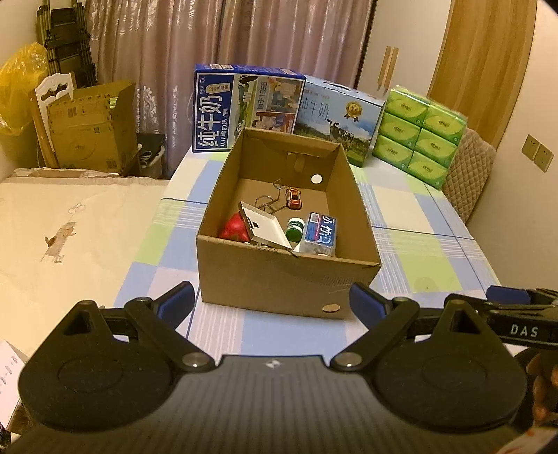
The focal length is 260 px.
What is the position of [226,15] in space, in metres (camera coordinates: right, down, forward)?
(-0.267, -1.168, 1.128)

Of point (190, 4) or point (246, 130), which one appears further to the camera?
point (190, 4)

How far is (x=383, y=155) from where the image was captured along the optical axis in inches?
31.18

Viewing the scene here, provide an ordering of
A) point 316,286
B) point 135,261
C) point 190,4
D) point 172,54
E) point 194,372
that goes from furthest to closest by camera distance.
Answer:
point 172,54, point 190,4, point 135,261, point 316,286, point 194,372

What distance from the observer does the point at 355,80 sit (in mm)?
1421

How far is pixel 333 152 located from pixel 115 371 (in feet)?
1.789

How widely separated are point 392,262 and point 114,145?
3.797 feet

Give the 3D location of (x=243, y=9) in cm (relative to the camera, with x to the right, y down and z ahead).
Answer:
(-16.6, -121.3, 112.2)

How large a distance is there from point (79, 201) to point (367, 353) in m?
1.116

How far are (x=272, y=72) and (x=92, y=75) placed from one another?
162.2 centimetres

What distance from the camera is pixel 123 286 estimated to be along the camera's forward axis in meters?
0.338

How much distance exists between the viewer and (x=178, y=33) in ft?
3.993

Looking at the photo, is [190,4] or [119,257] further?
[190,4]

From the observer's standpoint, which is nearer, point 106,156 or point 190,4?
point 106,156

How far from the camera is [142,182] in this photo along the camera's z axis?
0.964 m

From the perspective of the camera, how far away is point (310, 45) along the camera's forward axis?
129.6 cm

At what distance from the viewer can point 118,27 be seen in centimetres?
112.1

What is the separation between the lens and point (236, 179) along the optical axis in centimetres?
54.4

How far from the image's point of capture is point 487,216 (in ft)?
3.023

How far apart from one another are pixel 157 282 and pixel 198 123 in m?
0.412

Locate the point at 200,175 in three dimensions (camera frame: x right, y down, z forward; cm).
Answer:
(-16.8, -10.6, 58.0)

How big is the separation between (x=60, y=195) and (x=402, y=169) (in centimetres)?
134.9

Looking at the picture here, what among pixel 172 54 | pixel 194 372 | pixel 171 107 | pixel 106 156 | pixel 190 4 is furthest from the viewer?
pixel 171 107
